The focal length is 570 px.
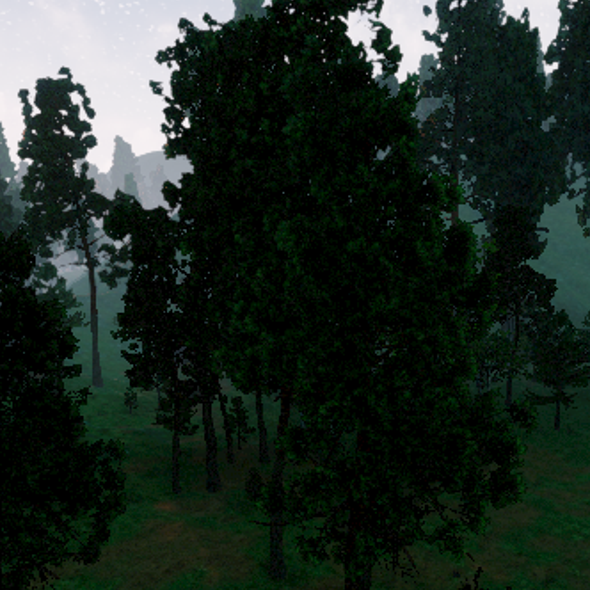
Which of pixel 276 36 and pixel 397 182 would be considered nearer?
pixel 397 182

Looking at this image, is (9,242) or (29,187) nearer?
(9,242)

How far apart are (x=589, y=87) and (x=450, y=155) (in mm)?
21613

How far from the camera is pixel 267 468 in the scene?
58955 mm

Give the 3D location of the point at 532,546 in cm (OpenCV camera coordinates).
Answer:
(1843, 1956, 4250)

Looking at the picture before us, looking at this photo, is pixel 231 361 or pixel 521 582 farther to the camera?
pixel 521 582

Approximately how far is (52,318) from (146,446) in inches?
1815

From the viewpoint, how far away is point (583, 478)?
54279 millimetres

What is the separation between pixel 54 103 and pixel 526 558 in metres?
76.5

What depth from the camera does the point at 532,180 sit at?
76939 mm

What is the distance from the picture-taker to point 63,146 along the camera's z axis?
7395cm

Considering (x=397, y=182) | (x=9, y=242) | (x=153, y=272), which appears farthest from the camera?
(x=153, y=272)

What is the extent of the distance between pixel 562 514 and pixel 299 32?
1711 inches

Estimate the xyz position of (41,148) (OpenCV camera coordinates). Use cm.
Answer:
(-3313, -1896, 7674)

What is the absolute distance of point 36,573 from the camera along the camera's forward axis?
126ft

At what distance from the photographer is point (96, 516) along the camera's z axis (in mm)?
22660

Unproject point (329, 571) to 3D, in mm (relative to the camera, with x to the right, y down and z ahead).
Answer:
(2602, 20517, 40696)

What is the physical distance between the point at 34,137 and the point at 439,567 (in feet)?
227

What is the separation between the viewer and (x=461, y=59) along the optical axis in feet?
266

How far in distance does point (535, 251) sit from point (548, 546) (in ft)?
104

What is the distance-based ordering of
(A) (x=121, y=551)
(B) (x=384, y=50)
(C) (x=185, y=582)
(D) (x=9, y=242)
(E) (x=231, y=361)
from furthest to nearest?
(A) (x=121, y=551)
(C) (x=185, y=582)
(B) (x=384, y=50)
(D) (x=9, y=242)
(E) (x=231, y=361)

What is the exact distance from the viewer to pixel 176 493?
52.6 metres

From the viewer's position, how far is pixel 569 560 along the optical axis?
133ft
